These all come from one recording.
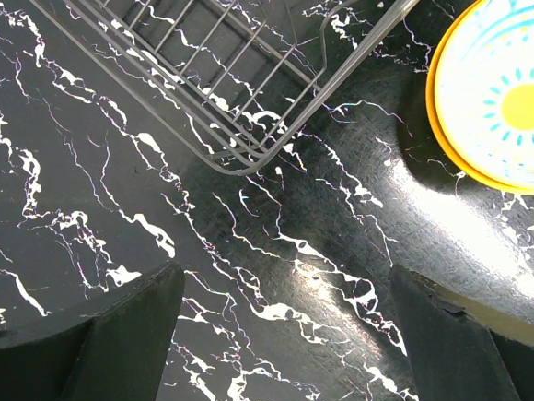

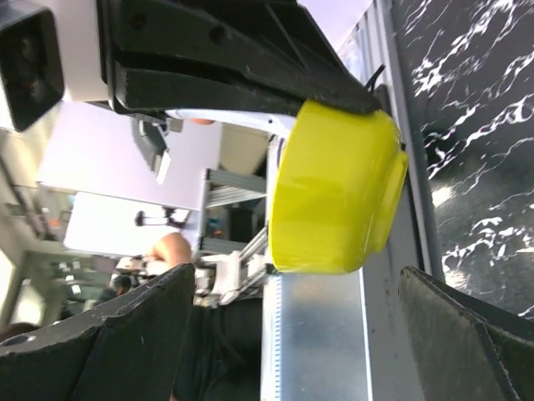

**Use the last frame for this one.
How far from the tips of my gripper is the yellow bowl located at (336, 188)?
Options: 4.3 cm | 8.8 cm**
4.3 cm

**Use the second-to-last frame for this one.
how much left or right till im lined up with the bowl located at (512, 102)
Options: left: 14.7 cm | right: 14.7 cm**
right: 14.7 cm

